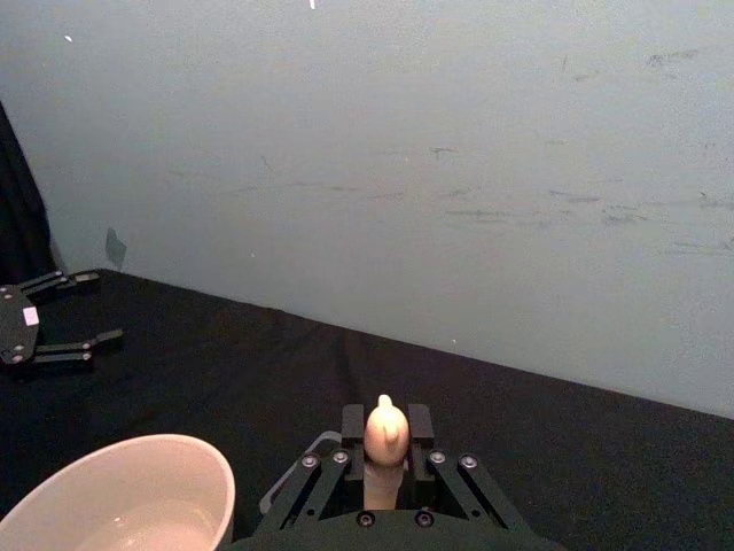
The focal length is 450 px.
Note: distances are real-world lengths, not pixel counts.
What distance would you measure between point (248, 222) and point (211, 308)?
5.59 inches

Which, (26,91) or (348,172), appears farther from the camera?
(26,91)

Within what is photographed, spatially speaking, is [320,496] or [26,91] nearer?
[320,496]

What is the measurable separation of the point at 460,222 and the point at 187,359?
1.132 feet

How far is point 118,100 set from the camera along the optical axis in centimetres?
63.3

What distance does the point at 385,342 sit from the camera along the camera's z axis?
52.3 cm

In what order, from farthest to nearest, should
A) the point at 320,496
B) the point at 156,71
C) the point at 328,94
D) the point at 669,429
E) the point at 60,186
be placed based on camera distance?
the point at 60,186 > the point at 156,71 > the point at 328,94 > the point at 669,429 > the point at 320,496

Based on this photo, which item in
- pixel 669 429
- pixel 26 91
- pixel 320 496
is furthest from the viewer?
pixel 26 91

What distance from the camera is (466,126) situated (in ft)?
1.33

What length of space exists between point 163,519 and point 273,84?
0.42 m

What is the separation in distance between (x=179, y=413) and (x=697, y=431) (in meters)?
0.46

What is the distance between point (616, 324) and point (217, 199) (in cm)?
49.5

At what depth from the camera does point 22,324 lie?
339mm

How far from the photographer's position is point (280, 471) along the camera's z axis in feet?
1.19

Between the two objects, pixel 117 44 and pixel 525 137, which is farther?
pixel 117 44

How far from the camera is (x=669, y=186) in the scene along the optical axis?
1.129 feet

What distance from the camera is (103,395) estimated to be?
473 millimetres

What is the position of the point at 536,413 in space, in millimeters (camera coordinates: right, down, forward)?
(152, 122, 398)

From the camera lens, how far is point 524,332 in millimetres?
454

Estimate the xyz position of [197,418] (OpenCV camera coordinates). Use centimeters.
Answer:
(-15.9, 13.6, 42.9)

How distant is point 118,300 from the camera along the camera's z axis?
698 millimetres

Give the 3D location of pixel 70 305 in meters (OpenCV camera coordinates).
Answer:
(-0.457, 0.047, 0.697)

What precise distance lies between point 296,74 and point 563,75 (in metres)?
0.27
